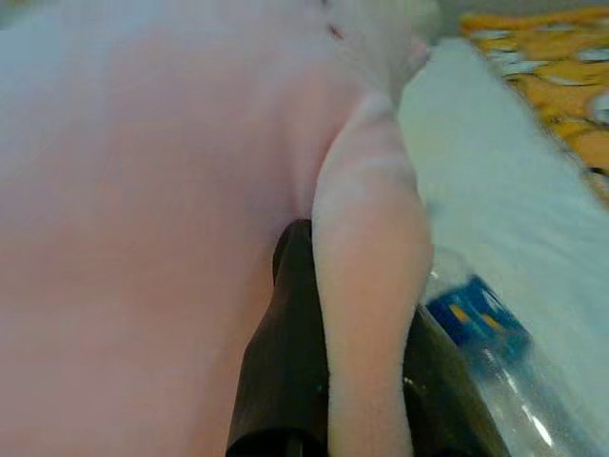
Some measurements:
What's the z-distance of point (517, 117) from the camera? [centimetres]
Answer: Around 61.2 centimetres
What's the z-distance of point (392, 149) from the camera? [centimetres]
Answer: Around 9.7 centimetres
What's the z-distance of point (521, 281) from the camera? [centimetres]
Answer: Around 32.3 centimetres
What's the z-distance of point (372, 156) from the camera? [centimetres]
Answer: Around 9.3 centimetres
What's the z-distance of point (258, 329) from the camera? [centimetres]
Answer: Around 6.5 centimetres
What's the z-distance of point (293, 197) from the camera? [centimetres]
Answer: Around 10.5 centimetres
